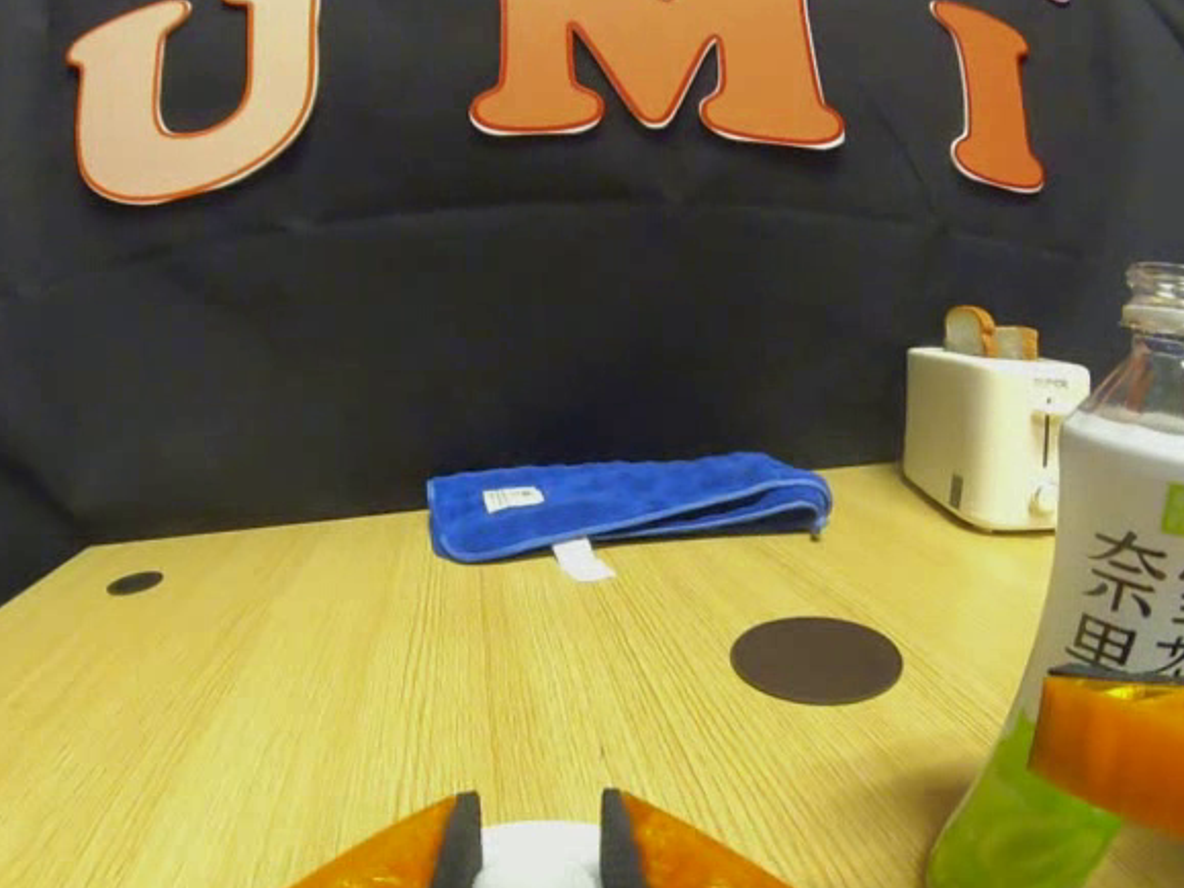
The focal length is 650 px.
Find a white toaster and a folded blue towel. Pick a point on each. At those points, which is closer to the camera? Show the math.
White toaster: pixel (992, 432), depth ≈ 42.4 cm
Folded blue towel: pixel (622, 502), depth ≈ 55.2 cm
Depths: 42.4 < 55.2
Closer to the camera: white toaster
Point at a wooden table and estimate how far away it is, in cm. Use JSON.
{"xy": [205, 741], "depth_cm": 29.3}
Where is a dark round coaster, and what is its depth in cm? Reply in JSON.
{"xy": [814, 661], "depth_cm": 32.2}
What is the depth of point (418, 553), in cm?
57.0
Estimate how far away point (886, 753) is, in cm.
24.0
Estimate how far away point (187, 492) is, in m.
0.620
